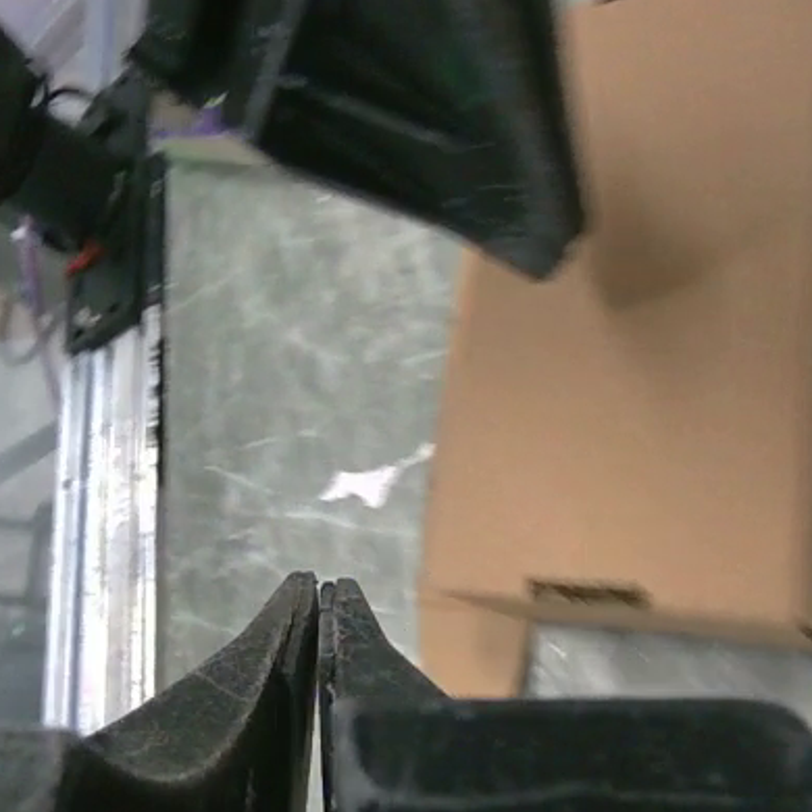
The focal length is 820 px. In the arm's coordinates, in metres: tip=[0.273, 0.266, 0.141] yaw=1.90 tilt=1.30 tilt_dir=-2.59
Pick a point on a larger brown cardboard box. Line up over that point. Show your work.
Larger brown cardboard box: pixel (650, 461)
Going straight down, the gripper lands at: (620, 661)
Error right in the picture ≈ 0.034 m
Error up in the picture ≈ 0.039 m
Picture right, in the arm's axes = (cos(yaw), sin(yaw)) = (cos(1.90), sin(1.90)) = (-0.323, 0.946)
Picture up, in the arm's axes = (-sin(yaw), cos(yaw)) = (-0.946, -0.323)
Move = error right × picture right + error up × picture up = 0.034 × (-0.323, 0.946) + 0.039 × (-0.946, -0.323) = (-0.048, 0.020) m
Target = tip + move = (0.273, 0.266) + (-0.048, 0.020) = (0.225, 0.286) m
Length of the move = √((-0.048)² + 0.020²) = 0.052 m
Lined up already (within 0.02 m)? 0.052 ≥ 0.02, so no
